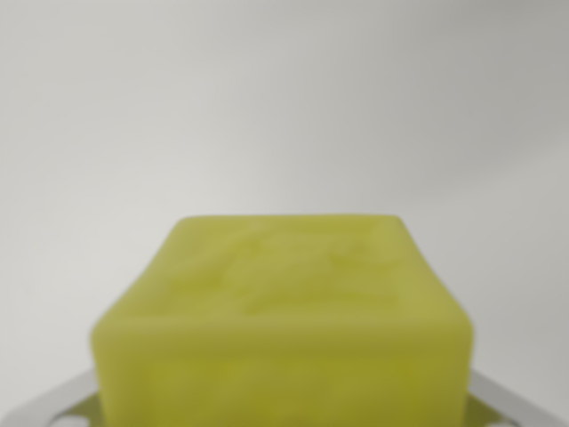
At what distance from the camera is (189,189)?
36.5 centimetres

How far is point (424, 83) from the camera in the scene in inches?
13.45

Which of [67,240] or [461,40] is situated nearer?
[461,40]

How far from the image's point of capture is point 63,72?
0.337 metres

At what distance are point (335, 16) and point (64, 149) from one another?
23.0 cm

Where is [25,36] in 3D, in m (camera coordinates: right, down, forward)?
(-0.193, -0.129, 0.329)

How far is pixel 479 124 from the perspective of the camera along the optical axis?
351 mm

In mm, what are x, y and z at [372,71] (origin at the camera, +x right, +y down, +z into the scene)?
(60, -107, 339)

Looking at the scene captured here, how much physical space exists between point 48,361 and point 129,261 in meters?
0.127

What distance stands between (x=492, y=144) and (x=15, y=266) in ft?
1.324

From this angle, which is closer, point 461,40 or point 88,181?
point 461,40

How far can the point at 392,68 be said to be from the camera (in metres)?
0.338

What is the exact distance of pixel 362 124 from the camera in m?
0.350

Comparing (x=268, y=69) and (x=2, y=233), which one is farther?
(x=2, y=233)

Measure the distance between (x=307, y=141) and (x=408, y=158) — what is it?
8.2cm

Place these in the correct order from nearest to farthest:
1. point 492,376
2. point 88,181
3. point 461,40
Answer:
1. point 461,40
2. point 88,181
3. point 492,376

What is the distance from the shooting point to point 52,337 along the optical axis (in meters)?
0.403

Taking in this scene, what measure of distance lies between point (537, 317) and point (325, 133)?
0.248 m

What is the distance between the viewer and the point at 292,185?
0.364 meters

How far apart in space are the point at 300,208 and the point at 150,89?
14.7 centimetres

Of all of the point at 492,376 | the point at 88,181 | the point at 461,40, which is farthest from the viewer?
the point at 492,376

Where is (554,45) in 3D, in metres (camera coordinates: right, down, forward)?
(0.194, -0.125, 0.334)

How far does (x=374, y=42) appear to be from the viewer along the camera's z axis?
0.333m
